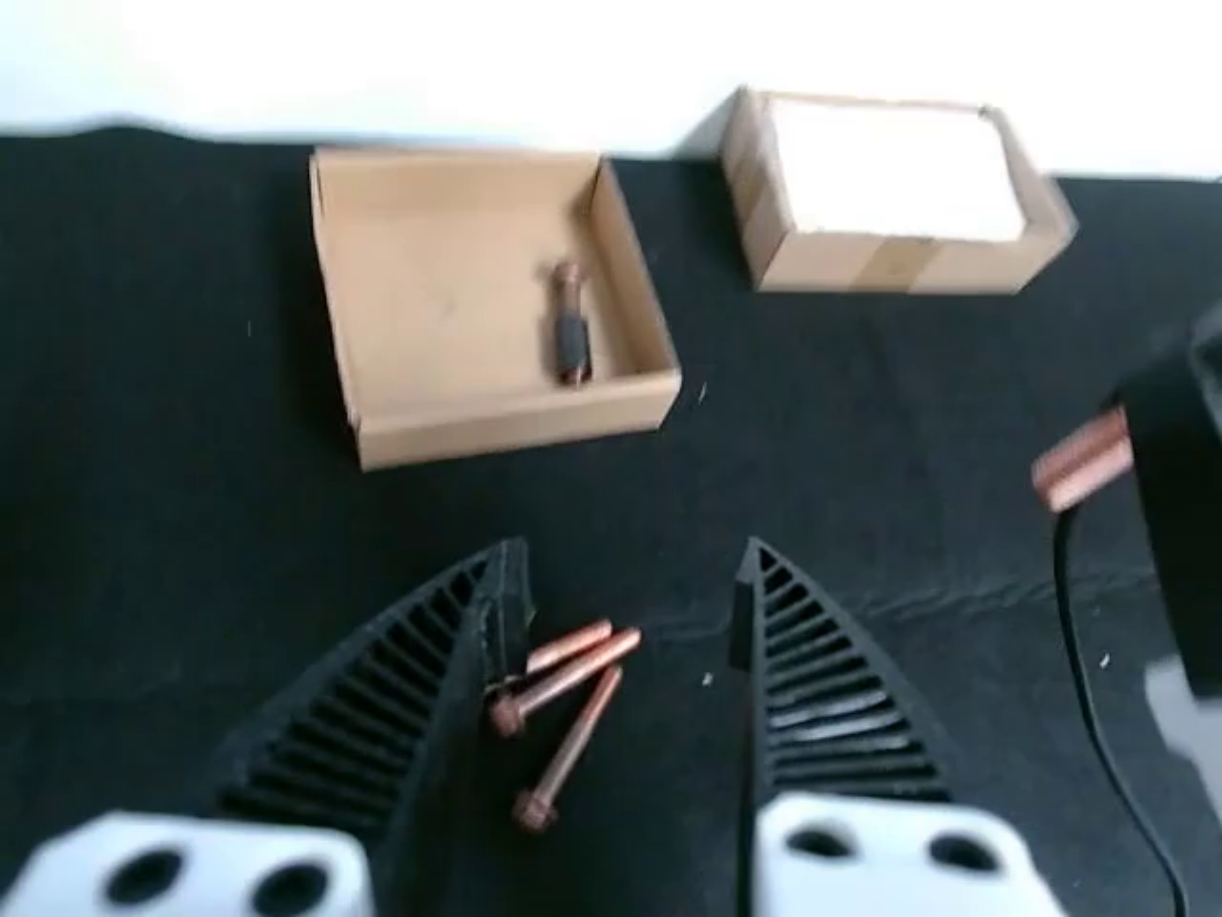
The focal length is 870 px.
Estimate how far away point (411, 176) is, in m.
0.429
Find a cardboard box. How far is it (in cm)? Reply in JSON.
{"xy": [440, 287], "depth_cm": 43.8}
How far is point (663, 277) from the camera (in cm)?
47.0
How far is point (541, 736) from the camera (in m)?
0.351
